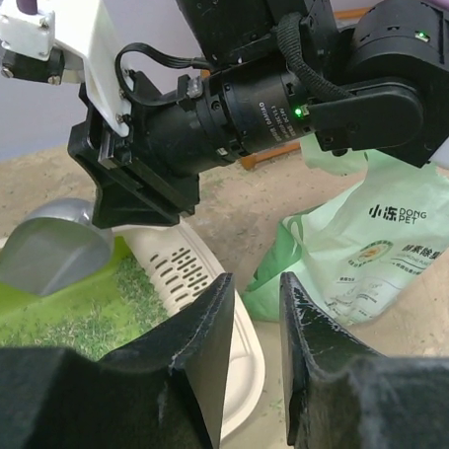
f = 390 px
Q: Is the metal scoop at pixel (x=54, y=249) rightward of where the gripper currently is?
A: no
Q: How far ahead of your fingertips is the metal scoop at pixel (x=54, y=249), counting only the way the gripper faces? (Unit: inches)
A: 5 in
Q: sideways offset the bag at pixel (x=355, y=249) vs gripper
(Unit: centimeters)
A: right by 8 cm
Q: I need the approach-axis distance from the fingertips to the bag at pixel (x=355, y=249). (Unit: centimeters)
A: 15 cm
